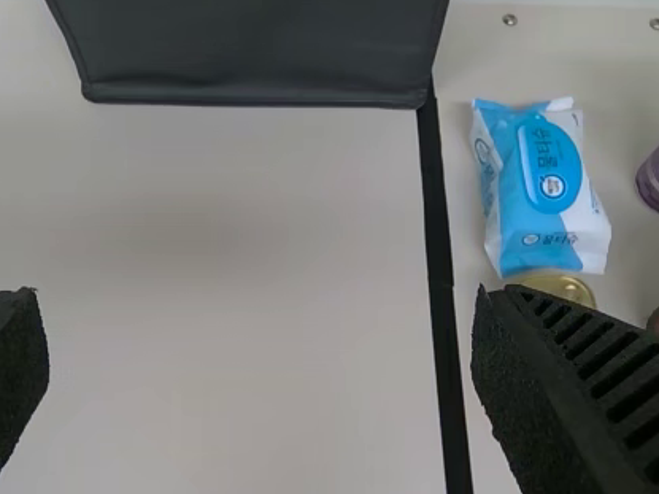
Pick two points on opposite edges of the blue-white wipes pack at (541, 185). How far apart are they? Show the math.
True span ~ 7.7 cm
Endpoints: (481, 194), (588, 179)
Span in pixels = sqrt((588 - 481)**2 + (194 - 179)**2) = 108 px
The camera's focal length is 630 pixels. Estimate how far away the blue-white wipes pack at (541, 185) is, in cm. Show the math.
Depth = focal length * true span / span in pixels = 630 * 7.7 / 108 = 44.9 cm
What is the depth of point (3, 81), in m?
0.550
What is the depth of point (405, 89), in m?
0.535
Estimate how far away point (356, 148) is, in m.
0.525
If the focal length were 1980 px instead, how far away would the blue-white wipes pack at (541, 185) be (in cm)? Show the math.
Depth = focal length * true span / span in pixels = 1980 * 7.7 / 108 = 141.2 cm
